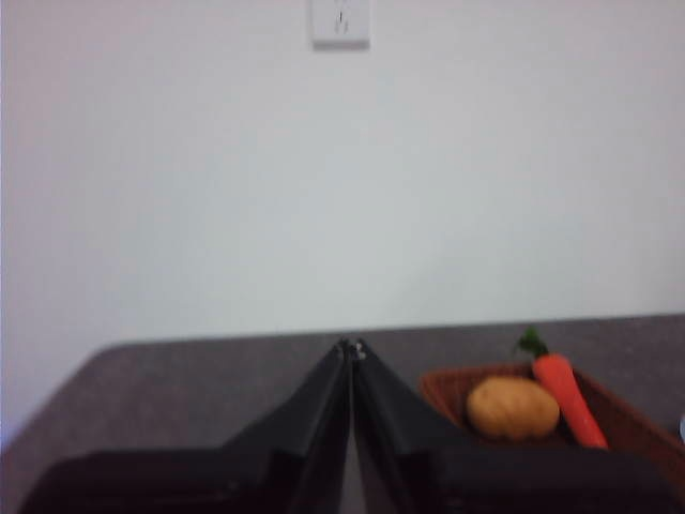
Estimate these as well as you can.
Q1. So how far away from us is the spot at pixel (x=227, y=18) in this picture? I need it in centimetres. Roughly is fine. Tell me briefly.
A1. The spot at pixel (x=227, y=18) appears at a camera distance of 71 cm.

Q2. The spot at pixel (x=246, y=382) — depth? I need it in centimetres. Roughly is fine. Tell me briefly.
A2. The spot at pixel (x=246, y=382) sits 67 cm from the camera.

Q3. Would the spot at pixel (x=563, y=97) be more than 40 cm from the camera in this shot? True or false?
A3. True.

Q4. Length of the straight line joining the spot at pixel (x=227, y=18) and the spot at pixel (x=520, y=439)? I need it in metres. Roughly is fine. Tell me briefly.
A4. distance from the spot at pixel (x=227, y=18) to the spot at pixel (x=520, y=439) is roughly 0.68 m

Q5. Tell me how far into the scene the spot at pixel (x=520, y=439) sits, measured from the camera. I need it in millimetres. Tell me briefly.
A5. Measured from the camera, the spot at pixel (x=520, y=439) is 508 mm away.

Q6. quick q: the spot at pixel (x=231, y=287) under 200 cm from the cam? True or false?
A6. True.

